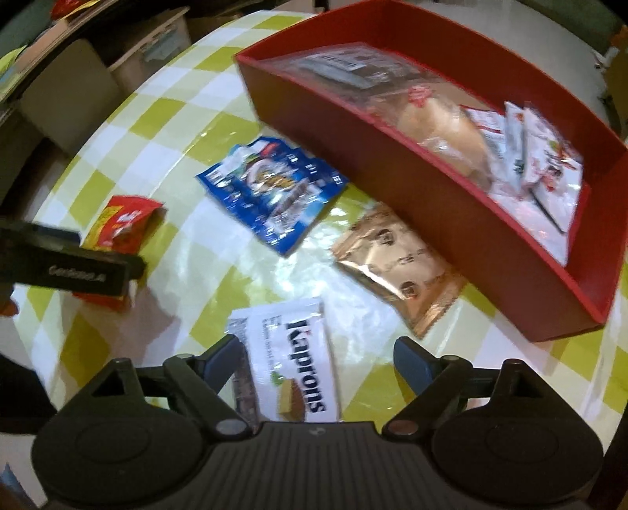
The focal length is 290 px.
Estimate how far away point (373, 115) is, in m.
0.130
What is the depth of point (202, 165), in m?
0.216
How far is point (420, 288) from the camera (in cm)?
16.2
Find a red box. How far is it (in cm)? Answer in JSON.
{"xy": [548, 300], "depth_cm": 11.3}
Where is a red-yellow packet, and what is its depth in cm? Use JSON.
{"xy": [118, 229], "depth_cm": 18.0}
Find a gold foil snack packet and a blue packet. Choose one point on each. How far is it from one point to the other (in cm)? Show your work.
Gold foil snack packet: at (380, 250), depth ≈ 17.0 cm
Blue packet: at (275, 188), depth ≈ 18.6 cm
Difference in the image plane ≈ 7.7 cm
Depth difference = 18.6 − 17.0 = 1.6 cm
Distance = √(difference in the image plane² + depth difference²) = √(7.7² + 1.6²) = 7.9 cm
